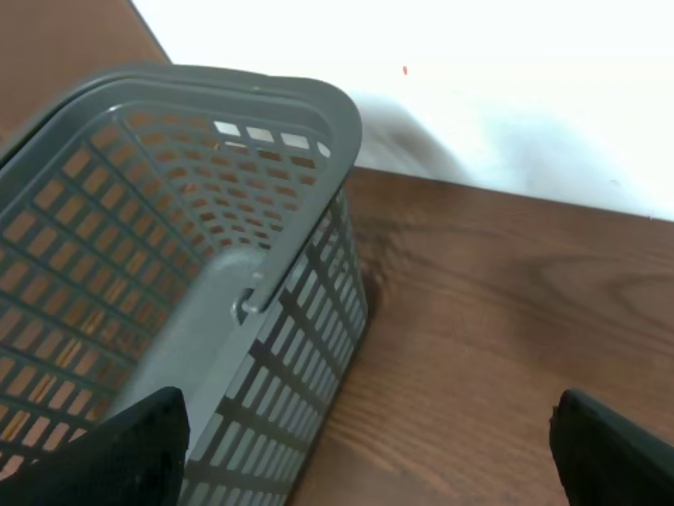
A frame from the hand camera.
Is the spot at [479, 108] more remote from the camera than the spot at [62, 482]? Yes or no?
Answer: yes
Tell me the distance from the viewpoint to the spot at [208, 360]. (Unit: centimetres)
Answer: 53
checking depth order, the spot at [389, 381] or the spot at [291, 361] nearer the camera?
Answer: spot at [291, 361]
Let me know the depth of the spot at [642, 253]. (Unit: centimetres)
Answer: 47
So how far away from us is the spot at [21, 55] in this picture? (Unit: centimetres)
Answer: 50
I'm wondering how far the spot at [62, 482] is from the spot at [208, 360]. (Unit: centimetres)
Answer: 49
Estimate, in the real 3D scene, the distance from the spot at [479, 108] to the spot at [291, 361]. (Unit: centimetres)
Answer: 34
